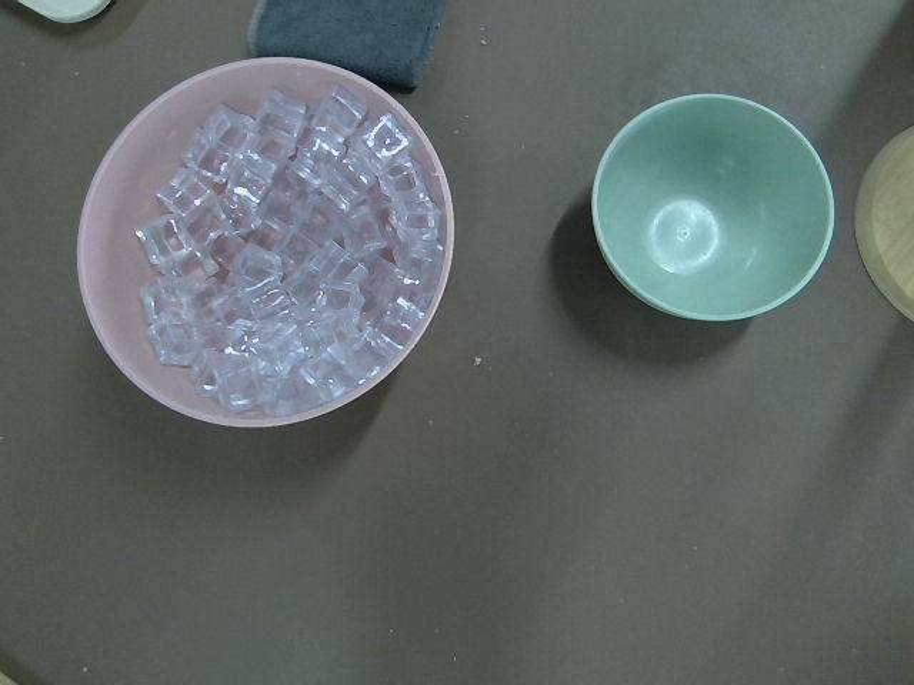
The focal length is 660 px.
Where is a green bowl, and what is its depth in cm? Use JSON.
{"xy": [711, 203], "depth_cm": 41.6}
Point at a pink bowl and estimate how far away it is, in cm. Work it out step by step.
Position in the image: (140, 160)
Endpoints: (129, 378), (402, 105)
Size in pixels = sqrt((402 - 129)**2 + (378 - 105)**2) = 386 px
True size ~ 19.8 cm
Distance = focal length * true size / size in pixels = 660 * 19.8 / 386 = 33.9 cm
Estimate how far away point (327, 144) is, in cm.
37.6
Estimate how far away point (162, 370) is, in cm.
35.7
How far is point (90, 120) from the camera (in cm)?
46.2
